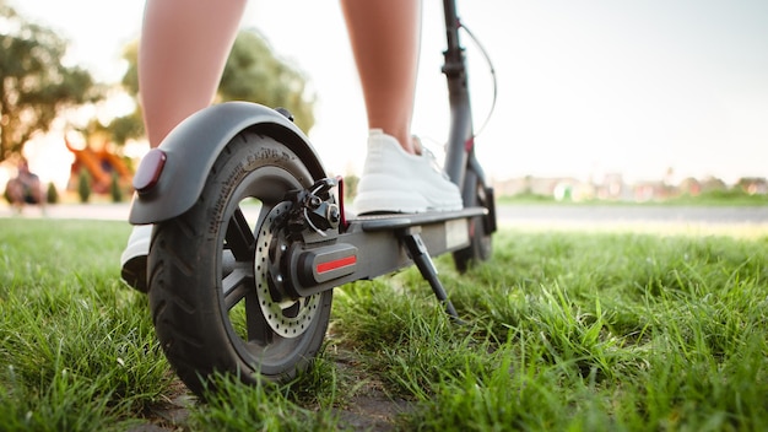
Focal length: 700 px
Which lies at a shorter distance from the camera: the scooter footboard at <378, 247> or the brake disc rotor at <286, 308>?
=> In the depth comparison of the scooter footboard at <378, 247> and the brake disc rotor at <286, 308>, the closer one is the brake disc rotor.
Which lies at a shorter distance from the camera: the black fender at <205, 151> or pixel <130, 324>?
=> In the depth comparison of the black fender at <205, 151> and pixel <130, 324>, the closer one is the black fender at <205, 151>.
Which lies at a shorter distance from the camera: pixel <411, 236> or pixel <268, 228>?
=> In the depth comparison of pixel <411, 236> and pixel <268, 228>, the closer one is pixel <268, 228>.
